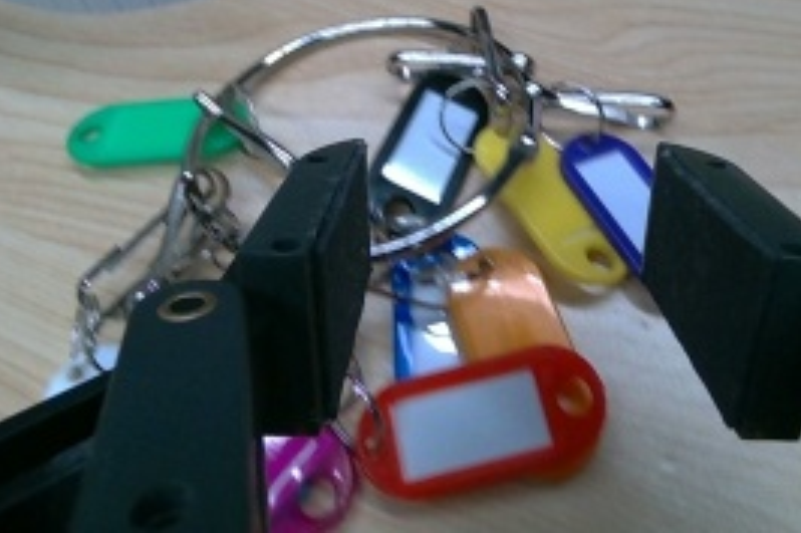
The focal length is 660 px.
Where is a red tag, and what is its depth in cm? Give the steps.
Location: (474, 426)
Endpoints: (359, 444), (602, 400)
Apparent span = sqrt((602 - 359)^2 + (444 - 400)^2) = 247 px
Actual span ≈ 4.7 cm
Depth = focal length * actual span / apparent span = 660 * 4.7 / 247 = 12.6 cm
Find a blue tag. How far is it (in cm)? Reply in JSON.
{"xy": [606, 170], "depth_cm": 15.5}
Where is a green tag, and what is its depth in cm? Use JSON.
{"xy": [130, 134], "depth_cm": 16.8}
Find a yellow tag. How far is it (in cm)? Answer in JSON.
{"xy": [549, 209], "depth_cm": 14.8}
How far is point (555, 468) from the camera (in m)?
0.12
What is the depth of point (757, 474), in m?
0.12
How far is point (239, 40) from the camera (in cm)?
19.2
